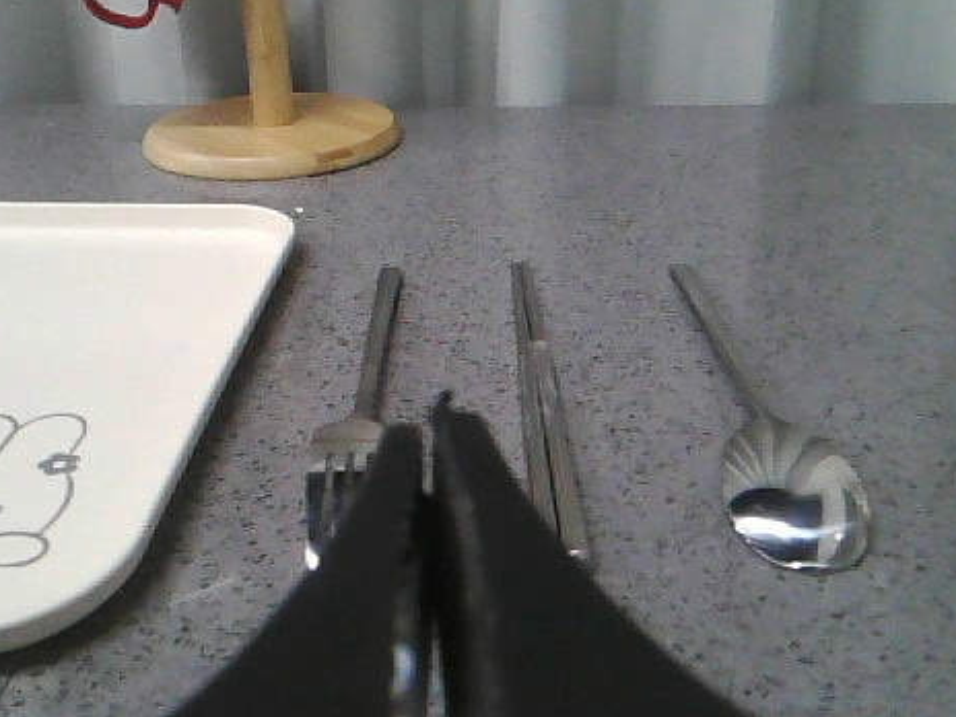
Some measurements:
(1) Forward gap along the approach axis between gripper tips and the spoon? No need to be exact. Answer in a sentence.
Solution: Along where the gripper points, the separation between its tips and the spoon is 13 cm.
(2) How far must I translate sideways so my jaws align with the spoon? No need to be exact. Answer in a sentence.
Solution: To line the gripper up with the spoon, it needs to move 10 cm right.
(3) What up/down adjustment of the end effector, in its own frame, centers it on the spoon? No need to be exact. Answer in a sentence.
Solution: The vertical component of the spoon's offset from the gripper axis, in the wrist image, is 9 cm down.
